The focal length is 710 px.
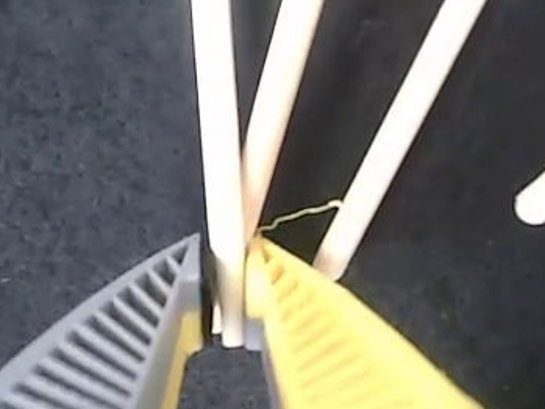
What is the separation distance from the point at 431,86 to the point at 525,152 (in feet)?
0.063

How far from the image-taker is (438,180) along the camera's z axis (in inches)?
4.84

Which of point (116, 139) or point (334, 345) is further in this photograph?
point (116, 139)

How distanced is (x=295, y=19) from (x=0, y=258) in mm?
74

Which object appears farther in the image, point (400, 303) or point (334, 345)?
point (400, 303)

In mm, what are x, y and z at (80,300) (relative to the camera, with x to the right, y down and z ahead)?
(-37, 19, 138)

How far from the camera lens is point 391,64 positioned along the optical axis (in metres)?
0.118

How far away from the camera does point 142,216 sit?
0.432 ft

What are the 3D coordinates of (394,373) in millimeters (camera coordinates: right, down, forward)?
(16, 22, 95)

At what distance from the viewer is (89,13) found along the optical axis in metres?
0.122

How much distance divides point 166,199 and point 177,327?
3.0 centimetres

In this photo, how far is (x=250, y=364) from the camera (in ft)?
0.452

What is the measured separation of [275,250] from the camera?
0.397 feet

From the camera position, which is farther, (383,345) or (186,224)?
(186,224)

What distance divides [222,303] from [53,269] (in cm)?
3.6

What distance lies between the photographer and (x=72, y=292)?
13.8 centimetres

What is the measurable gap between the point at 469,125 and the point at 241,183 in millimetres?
39

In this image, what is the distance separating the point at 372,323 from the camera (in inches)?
4.13

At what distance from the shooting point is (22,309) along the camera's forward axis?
14.1 cm

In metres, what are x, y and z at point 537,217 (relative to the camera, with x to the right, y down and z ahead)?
(0.045, 0.002, 0.123)
